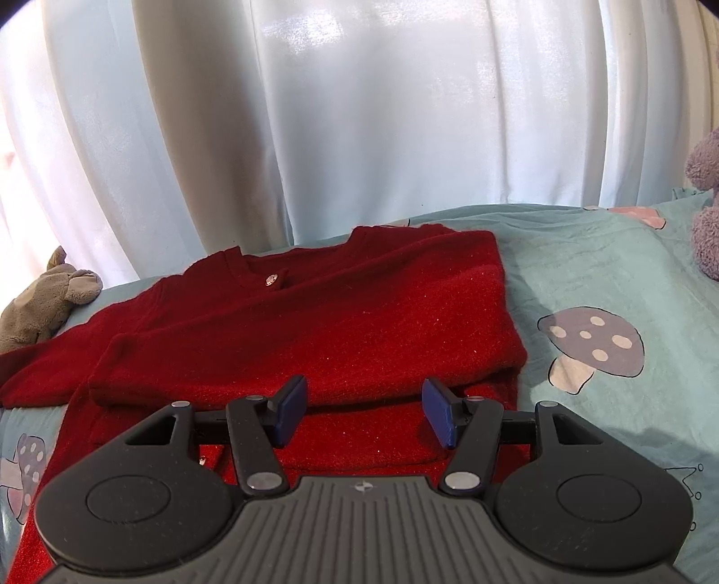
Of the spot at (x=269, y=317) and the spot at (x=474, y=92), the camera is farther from the spot at (x=474, y=92).
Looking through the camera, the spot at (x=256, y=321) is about 31.0 centimetres away.
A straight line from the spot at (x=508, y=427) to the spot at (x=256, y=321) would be 26.8 centimetres long.
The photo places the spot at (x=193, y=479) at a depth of 5.2 centimetres.
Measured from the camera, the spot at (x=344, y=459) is 18.2 centimetres away.
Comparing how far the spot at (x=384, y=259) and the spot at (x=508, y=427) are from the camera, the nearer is the spot at (x=508, y=427).
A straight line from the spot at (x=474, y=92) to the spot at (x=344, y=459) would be 43.9 centimetres long.
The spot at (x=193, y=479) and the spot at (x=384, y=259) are 27.8 centimetres apart.
